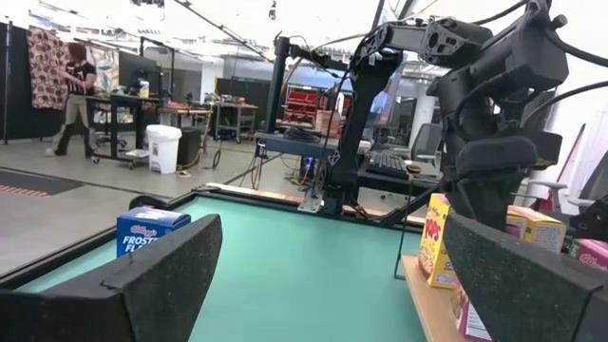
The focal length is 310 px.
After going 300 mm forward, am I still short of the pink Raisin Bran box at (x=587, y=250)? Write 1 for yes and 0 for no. 0
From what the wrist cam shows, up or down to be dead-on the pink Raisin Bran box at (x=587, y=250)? Camera frame says down.
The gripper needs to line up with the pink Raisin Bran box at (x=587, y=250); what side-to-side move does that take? Approximately 282 mm right.
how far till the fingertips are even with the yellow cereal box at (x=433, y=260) About 278 mm.
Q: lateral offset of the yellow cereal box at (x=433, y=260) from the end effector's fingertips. 173 mm right or so.
